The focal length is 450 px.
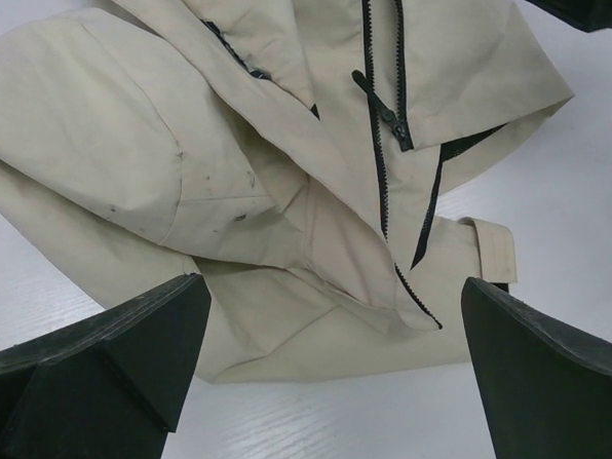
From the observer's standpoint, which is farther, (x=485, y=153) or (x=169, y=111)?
(x=485, y=153)

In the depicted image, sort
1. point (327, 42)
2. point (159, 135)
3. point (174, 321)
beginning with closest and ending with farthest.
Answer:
point (174, 321) < point (159, 135) < point (327, 42)

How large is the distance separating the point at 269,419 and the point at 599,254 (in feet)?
1.20

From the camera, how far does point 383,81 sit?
0.37m

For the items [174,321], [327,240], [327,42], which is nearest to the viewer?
[174,321]

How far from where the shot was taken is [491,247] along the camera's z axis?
37.7 cm

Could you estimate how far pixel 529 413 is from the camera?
0.289 ft

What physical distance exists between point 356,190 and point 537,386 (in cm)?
20.3

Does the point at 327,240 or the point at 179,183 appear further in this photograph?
the point at 327,240

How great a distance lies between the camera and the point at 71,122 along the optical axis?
0.741 ft

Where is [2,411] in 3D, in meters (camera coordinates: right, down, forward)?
(-0.043, 0.026, 0.067)

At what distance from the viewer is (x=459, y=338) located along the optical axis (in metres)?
0.38

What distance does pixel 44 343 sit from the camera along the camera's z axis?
9.3 centimetres

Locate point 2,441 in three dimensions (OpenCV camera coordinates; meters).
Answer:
(-0.044, 0.031, 0.067)

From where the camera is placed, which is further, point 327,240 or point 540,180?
point 540,180

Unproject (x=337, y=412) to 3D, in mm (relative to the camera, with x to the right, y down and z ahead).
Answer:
(25, 146, 353)

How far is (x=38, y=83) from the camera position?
0.744ft

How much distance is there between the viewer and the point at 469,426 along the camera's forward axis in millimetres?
371

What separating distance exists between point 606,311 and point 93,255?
459 millimetres

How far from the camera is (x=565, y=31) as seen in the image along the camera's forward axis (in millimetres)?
492

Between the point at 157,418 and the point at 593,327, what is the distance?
444 millimetres

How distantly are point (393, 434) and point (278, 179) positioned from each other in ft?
0.75

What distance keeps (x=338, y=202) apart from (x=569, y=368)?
226 millimetres
